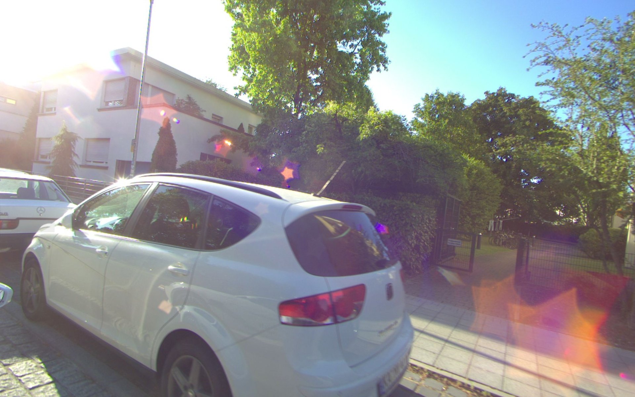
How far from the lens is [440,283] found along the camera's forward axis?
7.11m

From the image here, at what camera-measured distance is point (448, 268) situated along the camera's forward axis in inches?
359

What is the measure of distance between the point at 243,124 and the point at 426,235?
736 inches

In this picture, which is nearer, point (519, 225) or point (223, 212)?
point (223, 212)

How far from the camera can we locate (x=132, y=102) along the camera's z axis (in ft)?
55.4

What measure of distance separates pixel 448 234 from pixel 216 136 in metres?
12.0

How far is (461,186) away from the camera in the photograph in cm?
1048

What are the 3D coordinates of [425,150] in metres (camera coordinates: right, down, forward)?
(2.56, -1.32, 7.84)

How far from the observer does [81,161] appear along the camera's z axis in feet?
61.6

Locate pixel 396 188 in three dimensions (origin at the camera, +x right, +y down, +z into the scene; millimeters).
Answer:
(2625, -609, 11080)

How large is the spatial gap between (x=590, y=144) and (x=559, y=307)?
2.87 metres

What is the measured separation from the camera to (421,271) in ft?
26.5

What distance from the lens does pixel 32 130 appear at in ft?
85.2

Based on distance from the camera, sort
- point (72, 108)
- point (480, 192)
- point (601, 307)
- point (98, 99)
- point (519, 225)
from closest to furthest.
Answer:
point (601, 307)
point (98, 99)
point (72, 108)
point (480, 192)
point (519, 225)

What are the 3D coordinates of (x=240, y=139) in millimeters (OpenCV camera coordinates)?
(-3897, -3258, 16215)

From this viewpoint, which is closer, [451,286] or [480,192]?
[451,286]

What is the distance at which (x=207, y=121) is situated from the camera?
17.1 meters

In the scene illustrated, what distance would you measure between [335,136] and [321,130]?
0.46m

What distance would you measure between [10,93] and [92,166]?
73.9ft

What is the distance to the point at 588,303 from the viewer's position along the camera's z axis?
21.8ft

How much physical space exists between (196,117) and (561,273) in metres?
16.9

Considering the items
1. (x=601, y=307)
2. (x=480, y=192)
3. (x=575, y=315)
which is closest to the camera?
(x=575, y=315)

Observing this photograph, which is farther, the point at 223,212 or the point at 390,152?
the point at 390,152
